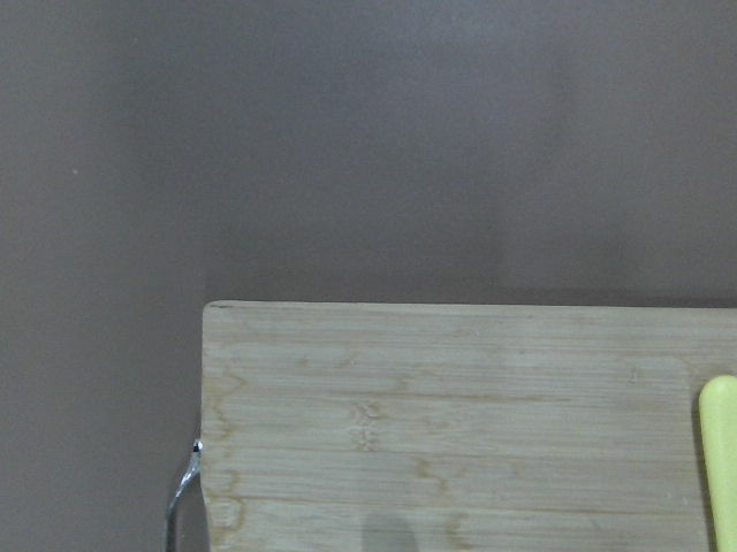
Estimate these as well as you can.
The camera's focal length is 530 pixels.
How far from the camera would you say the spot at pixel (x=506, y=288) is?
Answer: About 10 inches.
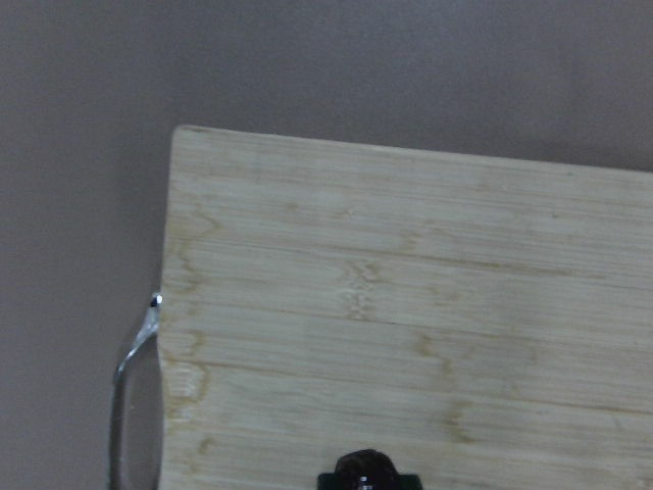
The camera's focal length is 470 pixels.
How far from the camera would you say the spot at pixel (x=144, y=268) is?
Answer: About 7 inches.
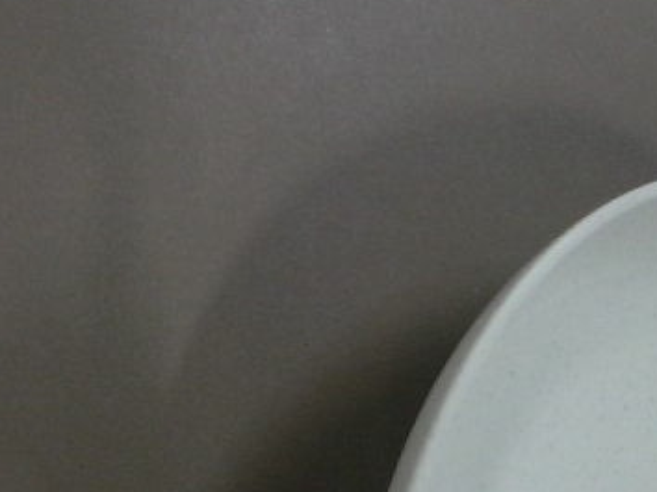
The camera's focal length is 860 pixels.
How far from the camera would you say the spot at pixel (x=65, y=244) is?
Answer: About 6 inches.
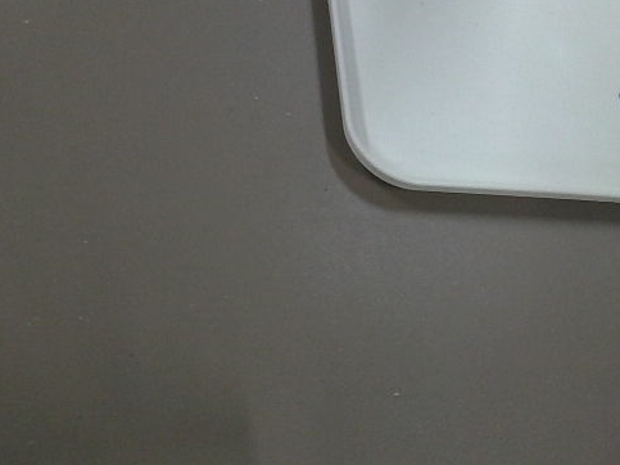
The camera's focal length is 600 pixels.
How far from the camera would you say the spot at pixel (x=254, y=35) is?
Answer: About 12 inches.
